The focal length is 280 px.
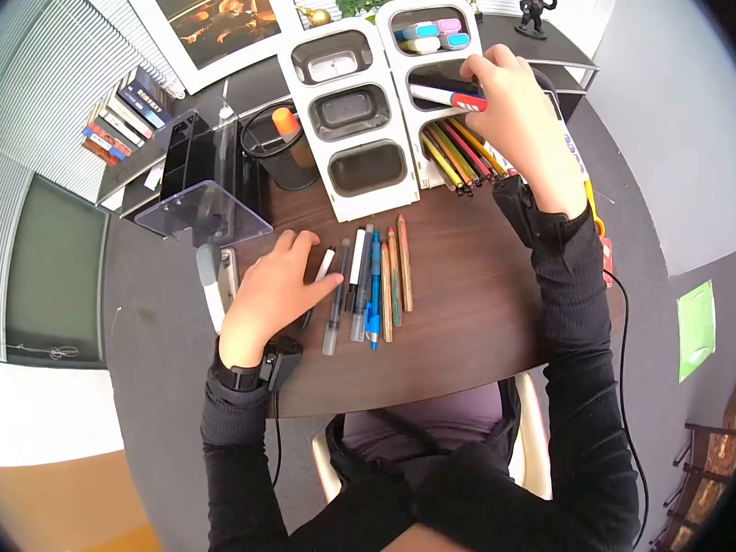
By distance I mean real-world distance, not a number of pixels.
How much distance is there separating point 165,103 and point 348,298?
1.110m

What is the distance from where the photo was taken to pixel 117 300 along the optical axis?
3.984 feet

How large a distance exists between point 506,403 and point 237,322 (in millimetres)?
547

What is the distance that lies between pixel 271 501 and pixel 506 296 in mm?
391

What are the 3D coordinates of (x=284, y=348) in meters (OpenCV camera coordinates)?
(-0.089, 0.078, 0.286)

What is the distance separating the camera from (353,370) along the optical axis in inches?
12.57

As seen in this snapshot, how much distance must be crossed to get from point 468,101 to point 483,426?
0.507m

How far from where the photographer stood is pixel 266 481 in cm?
26.4

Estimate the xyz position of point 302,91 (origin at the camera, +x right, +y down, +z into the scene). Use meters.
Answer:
(-0.064, -0.186, 0.236)

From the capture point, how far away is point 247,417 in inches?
10.12

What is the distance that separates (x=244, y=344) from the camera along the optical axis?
0.240m

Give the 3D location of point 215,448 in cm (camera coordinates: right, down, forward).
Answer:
(-17.3, 20.3, 24.8)

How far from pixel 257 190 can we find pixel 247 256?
93mm

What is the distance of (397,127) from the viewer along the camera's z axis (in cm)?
27.2

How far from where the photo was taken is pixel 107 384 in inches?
44.15

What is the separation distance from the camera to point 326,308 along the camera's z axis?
1.101 feet

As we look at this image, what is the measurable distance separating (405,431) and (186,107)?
1236 mm

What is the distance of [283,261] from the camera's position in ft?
0.899

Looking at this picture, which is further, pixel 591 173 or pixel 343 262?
pixel 591 173
